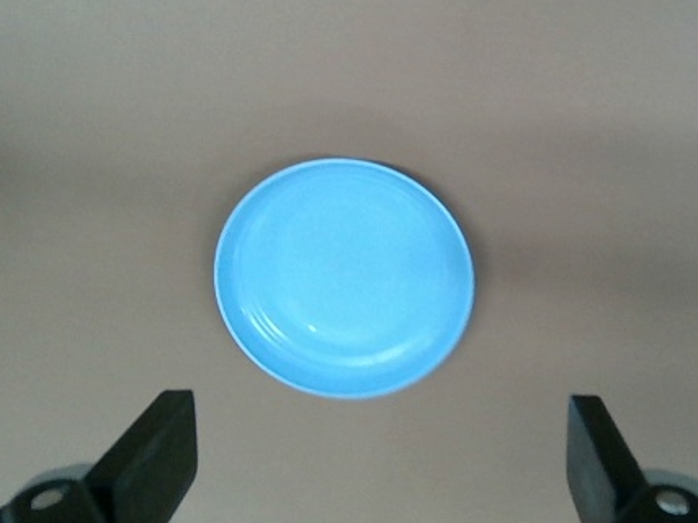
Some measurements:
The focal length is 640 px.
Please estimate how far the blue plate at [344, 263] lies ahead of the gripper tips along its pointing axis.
13.0 in
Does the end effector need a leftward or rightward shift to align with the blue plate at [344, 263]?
Left
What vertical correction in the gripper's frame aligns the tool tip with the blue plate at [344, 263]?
Down 1.9 in
